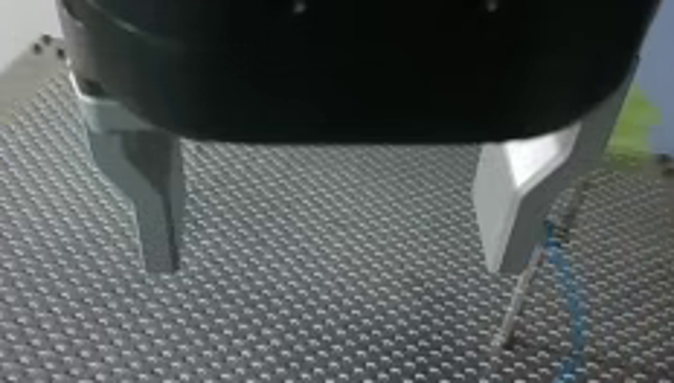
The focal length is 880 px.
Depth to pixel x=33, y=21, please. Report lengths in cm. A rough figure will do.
The distance from the camera to pixel x=33, y=21 is 163 centimetres.
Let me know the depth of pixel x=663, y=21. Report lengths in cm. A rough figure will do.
Looking through the camera, pixel x=663, y=21 is about 137 centimetres away.
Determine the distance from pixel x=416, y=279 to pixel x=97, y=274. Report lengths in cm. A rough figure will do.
Pixel x=97, y=274 lies at a distance from pixel x=416, y=279 of about 29 centimetres.
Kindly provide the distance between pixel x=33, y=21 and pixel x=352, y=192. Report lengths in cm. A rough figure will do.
As the crow flies, pixel x=33, y=21 to pixel x=352, y=192 is 97 centimetres.
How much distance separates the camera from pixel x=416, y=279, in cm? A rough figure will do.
From where the picture was taken, pixel x=416, y=279 is about 81 centimetres away.
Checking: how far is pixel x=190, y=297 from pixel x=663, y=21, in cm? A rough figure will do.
Straight-line distance, pixel x=190, y=297 to pixel x=663, y=21: 94 centimetres.
